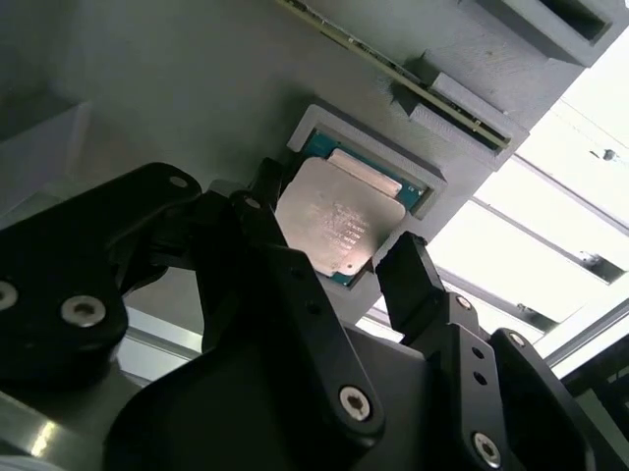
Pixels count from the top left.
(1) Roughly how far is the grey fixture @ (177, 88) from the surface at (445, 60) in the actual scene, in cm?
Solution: ~9.1 centimeters
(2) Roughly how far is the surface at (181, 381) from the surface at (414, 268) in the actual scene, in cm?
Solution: ~9.0 centimeters
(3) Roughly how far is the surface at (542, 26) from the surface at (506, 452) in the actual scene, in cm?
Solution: ~10.3 centimeters
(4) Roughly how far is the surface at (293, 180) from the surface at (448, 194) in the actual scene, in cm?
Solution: ~6.3 centimeters
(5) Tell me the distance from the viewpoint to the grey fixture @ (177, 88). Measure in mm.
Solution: About 135 millimeters from the camera.
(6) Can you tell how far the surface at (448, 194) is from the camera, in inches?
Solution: It's 6.0 inches away.
